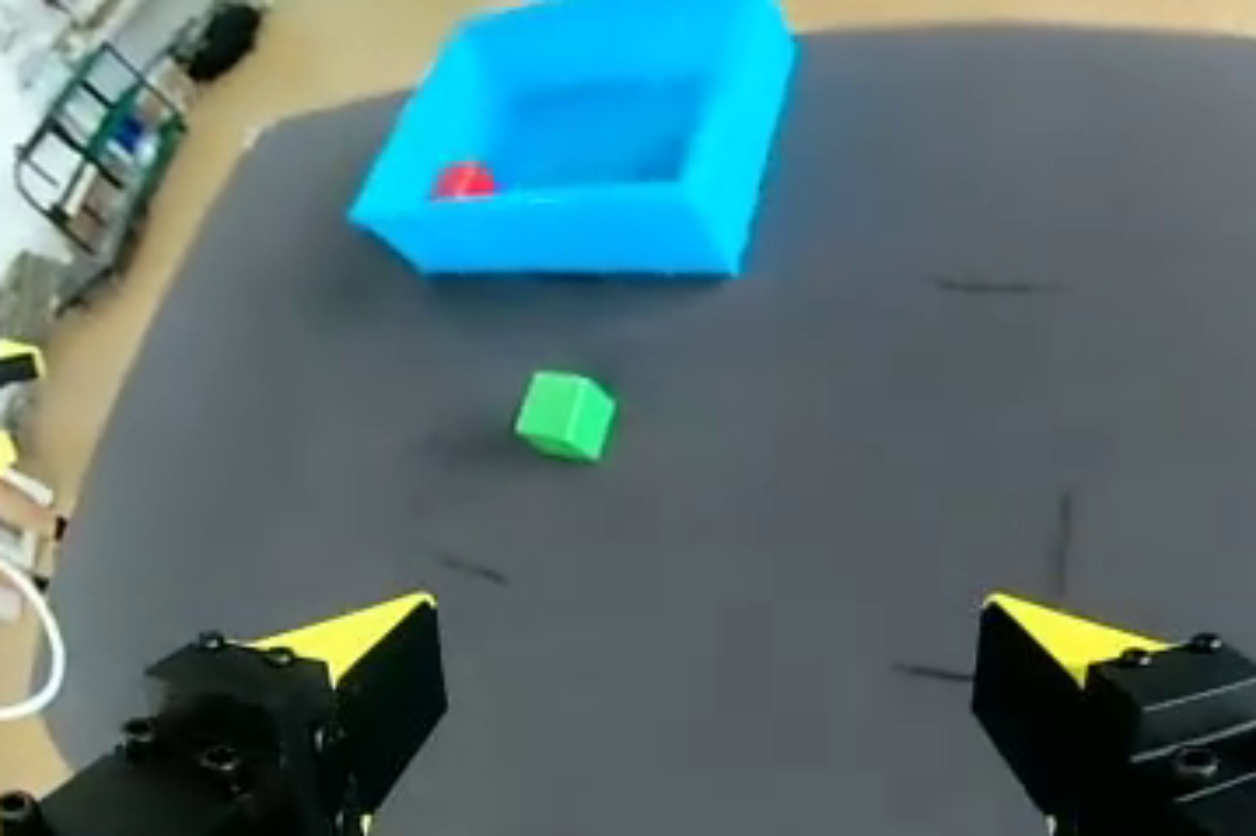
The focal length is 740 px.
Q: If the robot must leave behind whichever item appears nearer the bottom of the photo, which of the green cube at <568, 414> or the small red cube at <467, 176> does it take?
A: the small red cube
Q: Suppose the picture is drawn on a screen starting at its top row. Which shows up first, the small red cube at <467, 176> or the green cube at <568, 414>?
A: the small red cube
